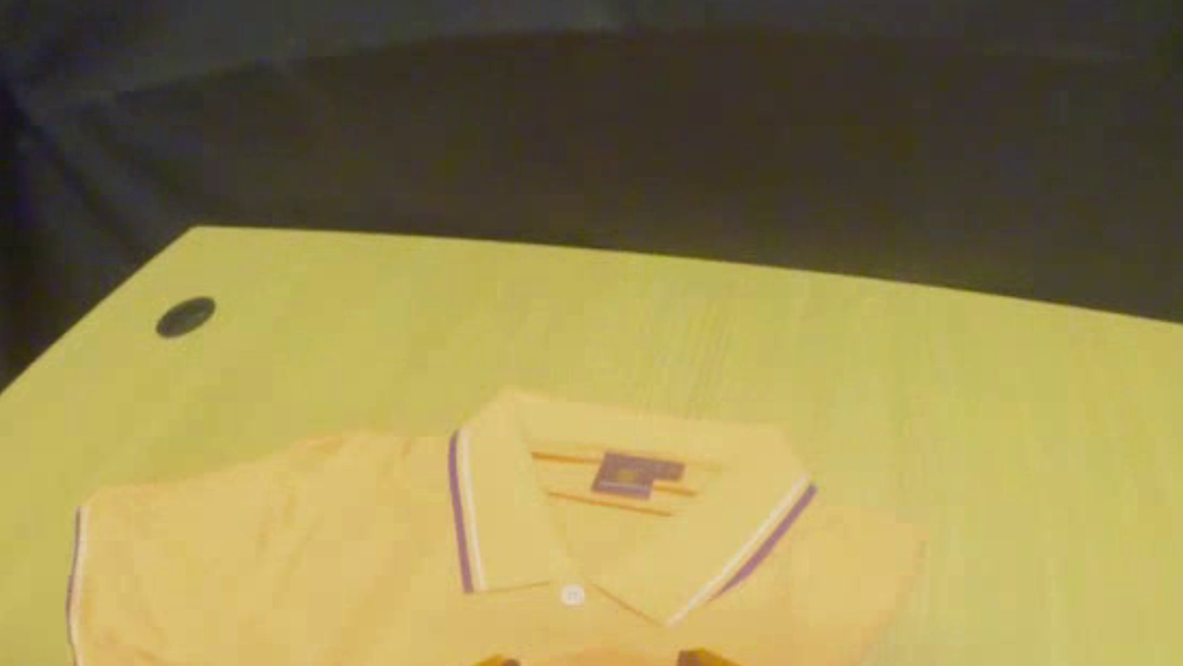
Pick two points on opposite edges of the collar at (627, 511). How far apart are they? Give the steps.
True size ≈ 15.9 cm
Endpoints: (450, 486), (784, 535)
Size in pixels = √((784 − 450)² + (535 − 486)²) = 338 px
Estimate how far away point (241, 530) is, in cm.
31.8
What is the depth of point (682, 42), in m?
0.39
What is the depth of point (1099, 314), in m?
0.40
